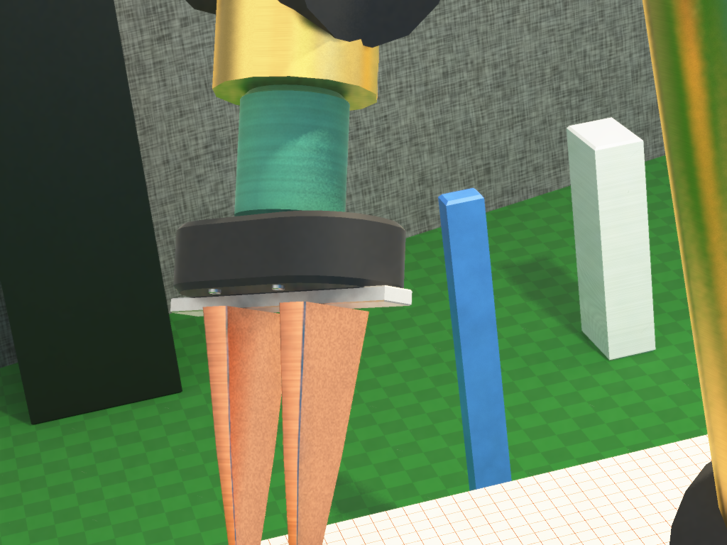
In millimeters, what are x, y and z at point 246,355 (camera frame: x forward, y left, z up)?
(704, 46, -32)

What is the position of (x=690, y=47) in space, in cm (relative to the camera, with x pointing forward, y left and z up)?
(76.5, -13.9, 9.6)

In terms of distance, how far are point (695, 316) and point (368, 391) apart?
2172mm

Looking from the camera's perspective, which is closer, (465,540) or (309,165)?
(309,165)

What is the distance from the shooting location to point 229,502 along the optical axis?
0.696m

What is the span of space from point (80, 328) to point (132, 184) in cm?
26.5

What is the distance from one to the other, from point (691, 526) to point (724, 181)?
0.705 ft

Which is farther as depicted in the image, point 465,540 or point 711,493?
point 465,540

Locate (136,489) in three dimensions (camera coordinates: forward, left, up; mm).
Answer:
(2793, 353, -337)

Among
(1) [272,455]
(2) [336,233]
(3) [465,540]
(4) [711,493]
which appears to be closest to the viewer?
(2) [336,233]

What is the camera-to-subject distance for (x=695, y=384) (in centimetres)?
289.5

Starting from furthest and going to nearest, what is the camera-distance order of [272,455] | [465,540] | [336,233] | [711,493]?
[465,540] → [711,493] → [272,455] → [336,233]

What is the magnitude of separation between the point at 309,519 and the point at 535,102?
3.043 m

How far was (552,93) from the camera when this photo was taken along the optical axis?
3680 mm

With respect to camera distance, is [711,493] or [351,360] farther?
[711,493]

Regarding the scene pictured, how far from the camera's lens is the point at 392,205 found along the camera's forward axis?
3.573 metres

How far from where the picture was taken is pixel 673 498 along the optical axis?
1.201m

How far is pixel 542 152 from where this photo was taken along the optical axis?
12.181 ft

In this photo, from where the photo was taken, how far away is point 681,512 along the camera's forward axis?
92.7 centimetres

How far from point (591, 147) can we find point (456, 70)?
2.409 ft

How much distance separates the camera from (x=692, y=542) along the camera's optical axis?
919 mm

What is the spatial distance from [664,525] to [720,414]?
32.4 cm

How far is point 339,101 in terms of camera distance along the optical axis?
70.0 cm
